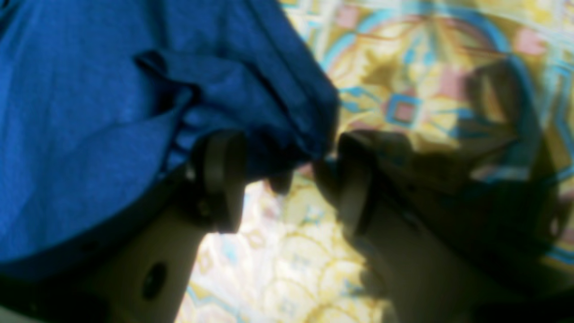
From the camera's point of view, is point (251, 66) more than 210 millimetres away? No.
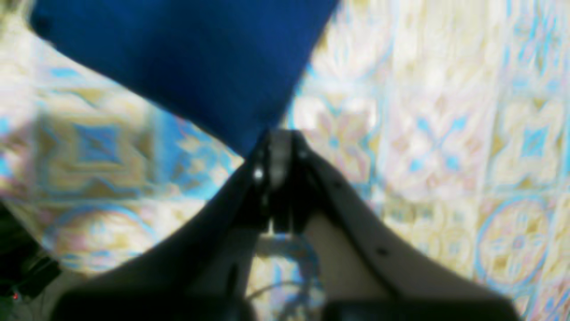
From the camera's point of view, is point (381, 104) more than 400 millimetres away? No.
